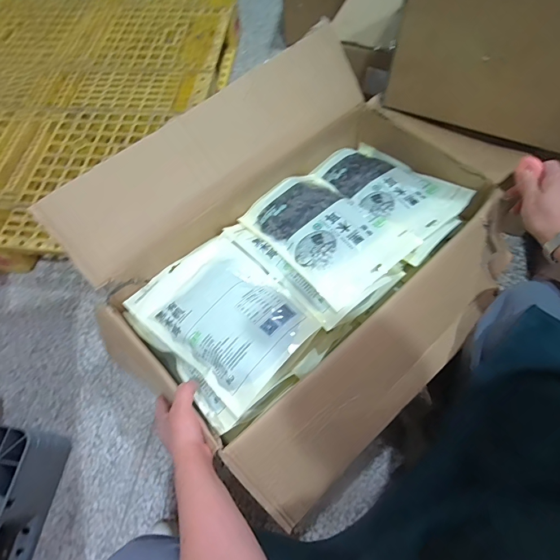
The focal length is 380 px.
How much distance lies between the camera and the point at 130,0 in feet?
4.945

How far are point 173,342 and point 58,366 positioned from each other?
553 millimetres

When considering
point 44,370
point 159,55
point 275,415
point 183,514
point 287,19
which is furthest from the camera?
point 287,19

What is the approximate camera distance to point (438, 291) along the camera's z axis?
59.7cm

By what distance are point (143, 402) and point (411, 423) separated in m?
0.615

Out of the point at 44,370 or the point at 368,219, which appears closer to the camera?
the point at 368,219

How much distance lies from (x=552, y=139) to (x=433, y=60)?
25.0 cm

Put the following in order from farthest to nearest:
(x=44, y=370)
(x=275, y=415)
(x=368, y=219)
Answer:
(x=44, y=370)
(x=368, y=219)
(x=275, y=415)

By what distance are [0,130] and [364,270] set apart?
1.225 metres

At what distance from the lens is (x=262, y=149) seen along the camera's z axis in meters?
0.702

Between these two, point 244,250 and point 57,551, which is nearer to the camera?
point 244,250

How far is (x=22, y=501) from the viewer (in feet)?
2.506

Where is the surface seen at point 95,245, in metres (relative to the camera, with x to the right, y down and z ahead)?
(-0.286, -0.053, 0.584)

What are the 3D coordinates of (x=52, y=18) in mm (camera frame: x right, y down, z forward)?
(-890, -1022, 1473)

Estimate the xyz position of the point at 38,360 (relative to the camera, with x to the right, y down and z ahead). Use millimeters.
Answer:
(-620, 207, 968)

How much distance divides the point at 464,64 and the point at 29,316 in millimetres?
1166

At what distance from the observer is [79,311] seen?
3.360 ft

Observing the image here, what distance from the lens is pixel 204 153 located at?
646 mm

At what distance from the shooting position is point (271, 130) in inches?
27.38

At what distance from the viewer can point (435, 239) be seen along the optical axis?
2.142 ft

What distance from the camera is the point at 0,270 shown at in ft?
3.598

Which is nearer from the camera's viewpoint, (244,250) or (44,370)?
(244,250)

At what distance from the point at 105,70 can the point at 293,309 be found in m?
1.211
